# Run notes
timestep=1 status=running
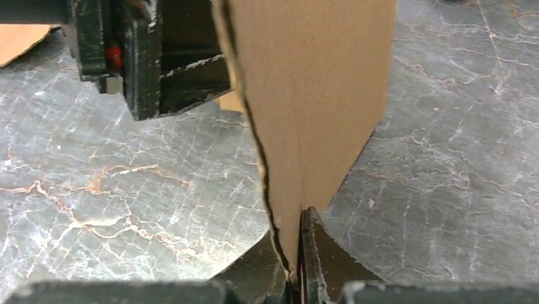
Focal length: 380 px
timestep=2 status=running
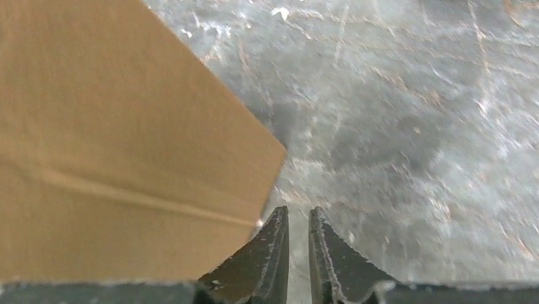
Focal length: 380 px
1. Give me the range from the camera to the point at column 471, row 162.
About 206 mm.
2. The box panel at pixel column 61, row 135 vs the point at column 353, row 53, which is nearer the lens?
The box panel at pixel column 61, row 135.
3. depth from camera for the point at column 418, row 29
About 234 mm.
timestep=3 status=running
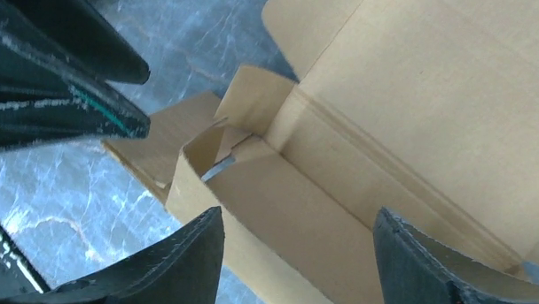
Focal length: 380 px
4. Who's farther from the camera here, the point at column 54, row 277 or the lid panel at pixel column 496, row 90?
The point at column 54, row 277.
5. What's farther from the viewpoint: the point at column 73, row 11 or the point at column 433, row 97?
The point at column 433, row 97.
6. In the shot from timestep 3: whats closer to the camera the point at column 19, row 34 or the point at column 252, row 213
The point at column 19, row 34.
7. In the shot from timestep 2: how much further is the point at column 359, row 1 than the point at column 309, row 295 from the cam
About 33 mm.
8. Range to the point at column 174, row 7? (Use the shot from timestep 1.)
About 168 mm.
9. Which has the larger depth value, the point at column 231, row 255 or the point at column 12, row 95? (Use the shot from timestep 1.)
The point at column 12, row 95.
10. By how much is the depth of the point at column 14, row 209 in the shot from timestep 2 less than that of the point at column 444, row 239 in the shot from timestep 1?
107 mm.
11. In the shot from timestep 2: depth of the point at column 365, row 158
About 226 mm.
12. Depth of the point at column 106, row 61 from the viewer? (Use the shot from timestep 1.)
About 177 mm.
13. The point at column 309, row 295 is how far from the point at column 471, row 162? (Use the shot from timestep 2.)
About 120 mm.
